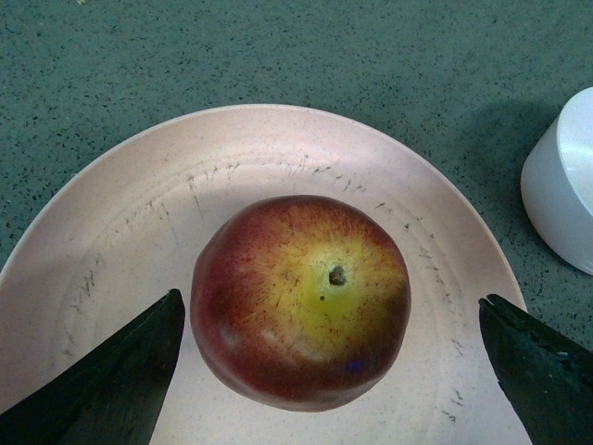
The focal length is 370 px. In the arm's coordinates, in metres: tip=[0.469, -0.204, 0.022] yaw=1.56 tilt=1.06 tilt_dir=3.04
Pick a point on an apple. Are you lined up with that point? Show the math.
Apple: pixel (299, 305)
Going straight down, the gripper lands at: (323, 311)
Error right in the image ≈ -0.007 m
Error up in the image ≈ 0.001 m
Image right, in the arm's axes = (cos(yaw), sin(yaw)) = (cos(1.56), sin(1.56)) = (0.011, 1.000)
Image up, in the arm's axes = (-sin(yaw), cos(yaw)) = (-1.000, 0.011)
Move = error right · image right + error up · image up = -0.007 · (0.011, 1.000) + 0.001 · (-1.000, 0.011) = (-0.001, -0.007) m
Goal = tip + move = (0.469, -0.204) + (-0.001, -0.007) = (0.468, -0.211) m
Length of the move = √((-0.001)² + (-0.007)²) = 0.007 m
Lined up (within 0.02 m)? 0.007 < 0.02, so yes
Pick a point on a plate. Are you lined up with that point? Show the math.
Plate: pixel (120, 236)
Going straight down, the gripper lands at: (323, 311)
Error right in the image ≈ -0.082 m
Error up in the image ≈ 0.051 m
Image right, in the arm's axes = (cos(yaw), sin(yaw)) = (cos(1.56), sin(1.56)) = (0.011, 1.000)
Image up, in the arm's axes = (-sin(yaw), cos(yaw)) = (-1.000, 0.011)
Move = error right · image right + error up · image up = -0.082 · (0.011, 1.000) + 0.051 · (-1.000, 0.011) = (-0.052, -0.081) m
Goal = tip + move = (0.469, -0.204) + (-0.052, -0.081) = (0.417, -0.285) m
Length of the move = √((-0.052)² + (-0.081)²) = 0.096 m
Lined up (within 0.02 m)? 0.096 ≥ 0.02, so no
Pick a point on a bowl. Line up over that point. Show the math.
Bowl: pixel (557, 175)
Going straight down, the gripper lands at: (323, 311)
Error right in the image ≈ 0.129 m
Error up in the image ≈ 0.084 m
Image right, in the arm's axes = (cos(yaw), sin(yaw)) = (cos(1.56), sin(1.56)) = (0.011, 1.000)
Image up, in the arm's axes = (-sin(yaw), cos(yaw)) = (-1.000, 0.011)
Move = error right · image right + error up · image up = 0.129 · (0.011, 1.000) + 0.084 · (-1.000, 0.011) = (-0.083, 0.130) m
Goal = tip + move = (0.469, -0.204) + (-0.083, 0.130) = (0.386, -0.074) m
Length of the move = √((-0.083)² + 0.130²) = 0.154 m
Lined up before the move (within 0.02 m)? 0.154 ≥ 0.02, so no
